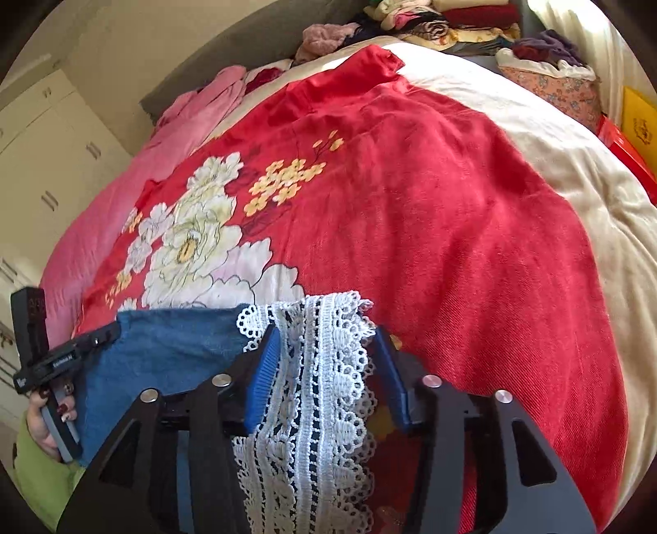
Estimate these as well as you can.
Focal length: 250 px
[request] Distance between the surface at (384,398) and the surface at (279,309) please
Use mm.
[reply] around 64 mm
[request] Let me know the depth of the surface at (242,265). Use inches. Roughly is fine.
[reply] around 7 in
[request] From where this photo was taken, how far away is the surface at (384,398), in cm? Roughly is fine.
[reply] around 9 cm
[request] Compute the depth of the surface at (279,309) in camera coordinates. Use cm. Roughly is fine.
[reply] around 12 cm
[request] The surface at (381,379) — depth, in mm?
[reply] around 86 mm
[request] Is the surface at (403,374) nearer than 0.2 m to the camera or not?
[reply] yes
